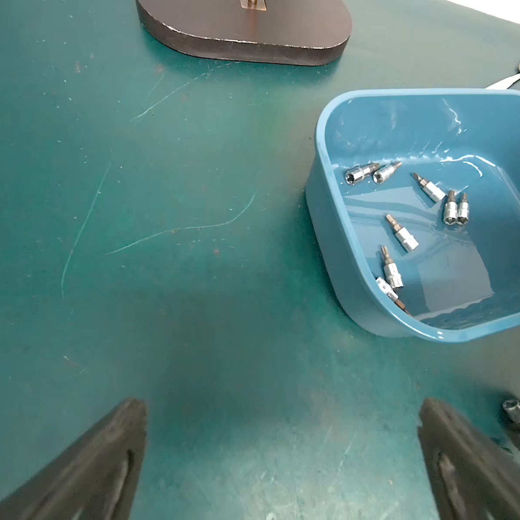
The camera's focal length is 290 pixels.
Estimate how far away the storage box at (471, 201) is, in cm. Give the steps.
Real size ~ 16.8 cm
Edge pixels: (437, 88), (509, 328)
Size in the image = sqrt((509 - 437)**2 + (328 - 88)**2) = 251 px
Depth = focal length * real size / size in the image = 290 * 16.8 / 251 = 19.4 cm
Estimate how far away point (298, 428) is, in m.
0.174
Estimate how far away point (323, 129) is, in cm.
17.9
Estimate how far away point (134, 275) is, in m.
0.186
